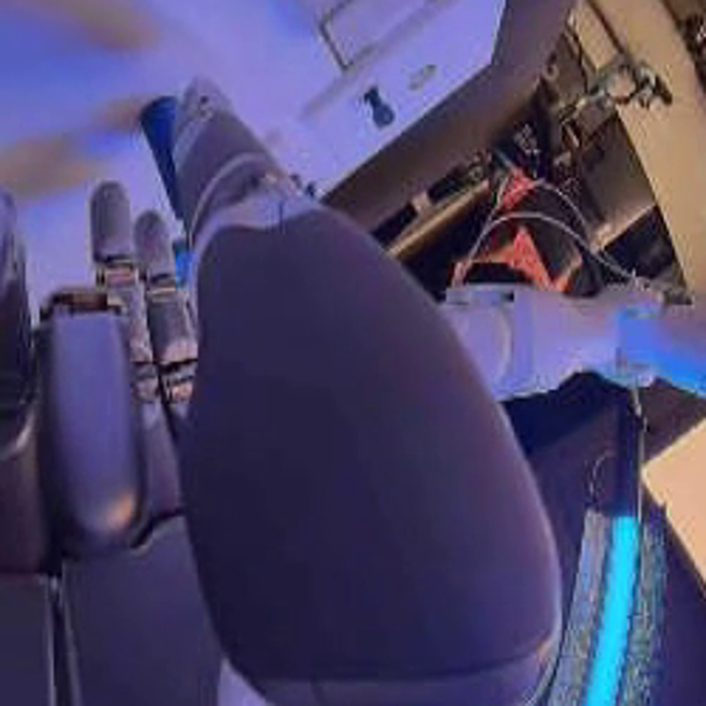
From the lens, the spot at (498, 306) is about 469 millimetres away.
The distance between the lens and the spot at (473, 83) is 343 millimetres.
The actual distance between the spot at (498, 306) and the spot at (190, 57) is close to 432 millimetres.
Measured from the camera, the spot at (501, 320) is 461 millimetres away.
Relative to the spot at (1, 29), the spot at (515, 365) is further back by 406 millimetres.
